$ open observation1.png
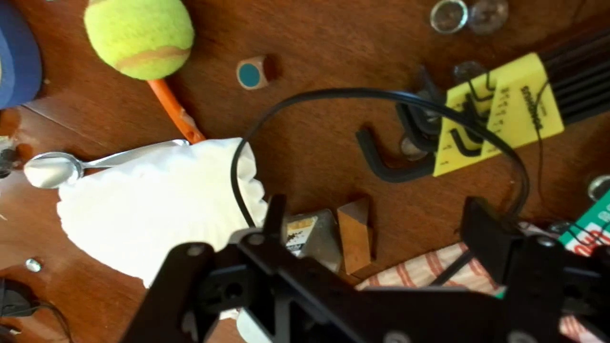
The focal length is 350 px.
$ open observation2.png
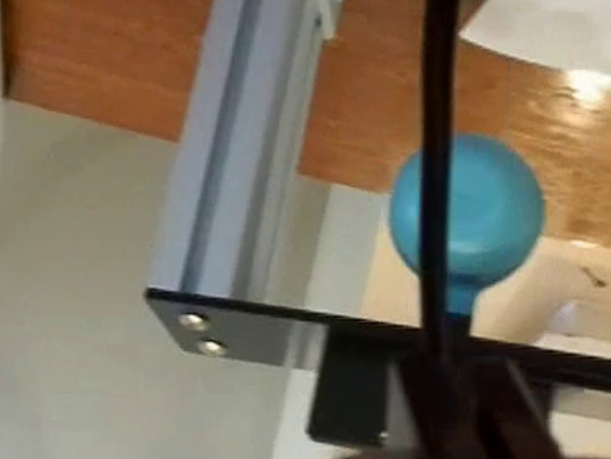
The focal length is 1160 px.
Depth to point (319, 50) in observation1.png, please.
234 millimetres
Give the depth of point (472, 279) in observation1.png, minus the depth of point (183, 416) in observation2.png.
-1566 millimetres
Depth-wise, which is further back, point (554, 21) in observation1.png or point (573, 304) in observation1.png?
Point (554, 21) in observation1.png
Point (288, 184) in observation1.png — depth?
292 millimetres
